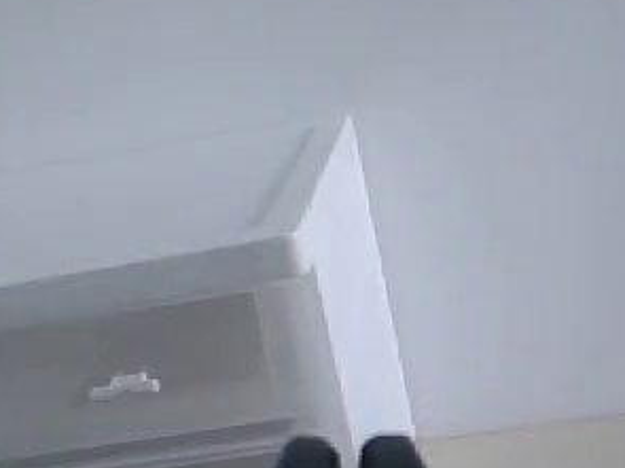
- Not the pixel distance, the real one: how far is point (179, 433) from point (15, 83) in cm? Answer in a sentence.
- That's roughly 29.8 cm.
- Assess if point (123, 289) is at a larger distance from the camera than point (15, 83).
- no
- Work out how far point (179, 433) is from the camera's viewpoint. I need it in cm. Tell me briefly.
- Maybe 46.8 cm.
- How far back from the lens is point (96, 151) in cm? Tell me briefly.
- About 67.5 cm.
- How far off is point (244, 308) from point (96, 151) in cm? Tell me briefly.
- About 27.1 cm, straight-line.
